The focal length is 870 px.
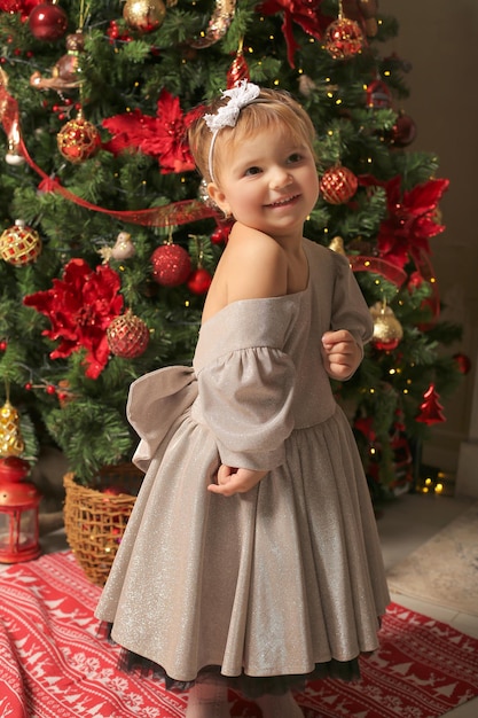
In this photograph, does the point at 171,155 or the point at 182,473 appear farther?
the point at 171,155

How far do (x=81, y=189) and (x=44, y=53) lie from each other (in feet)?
1.31

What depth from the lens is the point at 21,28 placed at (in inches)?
80.7

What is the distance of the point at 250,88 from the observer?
4.21 feet

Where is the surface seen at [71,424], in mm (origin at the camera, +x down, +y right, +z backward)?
(155, -392, -2049)

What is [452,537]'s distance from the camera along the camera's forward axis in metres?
2.47

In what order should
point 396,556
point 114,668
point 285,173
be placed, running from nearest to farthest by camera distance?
point 285,173, point 114,668, point 396,556

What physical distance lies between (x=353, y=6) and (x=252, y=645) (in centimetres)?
156

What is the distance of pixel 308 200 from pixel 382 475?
4.21 feet

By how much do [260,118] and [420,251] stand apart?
110 cm

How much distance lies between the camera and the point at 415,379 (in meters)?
2.44

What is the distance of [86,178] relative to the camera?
2.00 metres

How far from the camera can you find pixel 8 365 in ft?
7.09

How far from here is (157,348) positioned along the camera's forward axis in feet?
6.46

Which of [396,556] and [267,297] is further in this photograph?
[396,556]

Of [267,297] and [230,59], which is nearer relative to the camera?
[267,297]

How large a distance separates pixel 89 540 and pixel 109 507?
11 cm

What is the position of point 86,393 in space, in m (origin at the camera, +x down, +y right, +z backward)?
(0.08, -0.36, -2.07)

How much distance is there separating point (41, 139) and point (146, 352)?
0.62 metres

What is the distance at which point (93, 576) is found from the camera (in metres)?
2.09

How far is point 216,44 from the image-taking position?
200 centimetres

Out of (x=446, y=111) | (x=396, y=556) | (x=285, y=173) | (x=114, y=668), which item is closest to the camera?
(x=285, y=173)

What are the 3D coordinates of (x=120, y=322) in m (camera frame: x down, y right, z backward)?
(-0.08, -0.25, -1.88)
